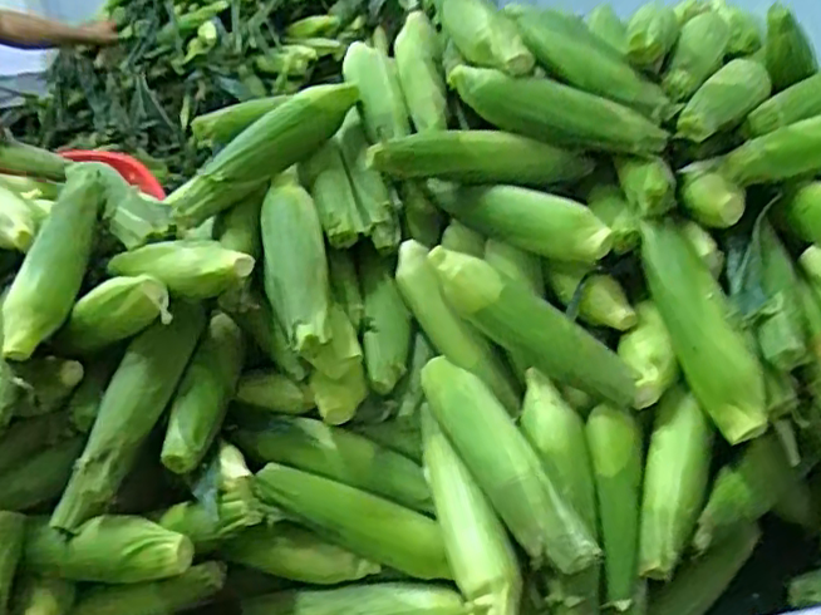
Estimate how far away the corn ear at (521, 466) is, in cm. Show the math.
Opposite edges: (431, 358), (578, 571)
Physical size ≈ 22.5 cm
Apparent size = √((578 - 431)² + (571 - 358)²) = 259 px
Focal length ≈ 750 px
Distance = focal length × physical size / apparent size = 750 × 22.5 / 259 = 65.2 cm
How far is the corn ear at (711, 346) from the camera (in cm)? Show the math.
Opposite edges: (647, 220), (756, 436)
Physical size ≈ 21.9 cm
Apparent size = √((756 - 647)² + (436 - 220)²) = 242 px
Distance = focal length × physical size / apparent size = 750 × 21.9 / 242 = 67.9 cm
